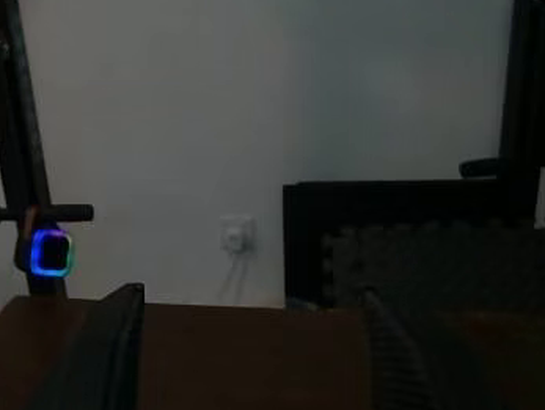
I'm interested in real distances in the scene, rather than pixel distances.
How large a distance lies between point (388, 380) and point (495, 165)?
107.3 cm

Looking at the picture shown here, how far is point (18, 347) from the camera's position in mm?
424

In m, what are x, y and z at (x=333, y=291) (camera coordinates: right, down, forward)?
(0.108, 0.155, 1.178)

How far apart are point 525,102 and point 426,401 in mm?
1093

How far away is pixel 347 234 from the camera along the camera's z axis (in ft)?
3.883

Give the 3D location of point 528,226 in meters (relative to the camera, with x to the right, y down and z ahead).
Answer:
(0.435, 0.038, 1.168)

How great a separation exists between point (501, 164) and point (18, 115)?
2.561ft

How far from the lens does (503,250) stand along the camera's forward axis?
113.8 cm

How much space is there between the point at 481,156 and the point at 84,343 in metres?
1.293

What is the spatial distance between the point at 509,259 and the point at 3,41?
884 mm

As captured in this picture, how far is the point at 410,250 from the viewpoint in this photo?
1155 millimetres

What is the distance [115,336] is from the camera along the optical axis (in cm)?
8.7

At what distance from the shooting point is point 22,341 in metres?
0.430

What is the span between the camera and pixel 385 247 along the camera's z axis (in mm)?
1162

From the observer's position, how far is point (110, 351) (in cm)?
8.3

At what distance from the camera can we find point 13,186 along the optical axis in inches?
37.81

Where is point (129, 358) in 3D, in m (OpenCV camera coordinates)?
(-0.020, 0.022, 0.088)

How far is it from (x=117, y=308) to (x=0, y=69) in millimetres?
898
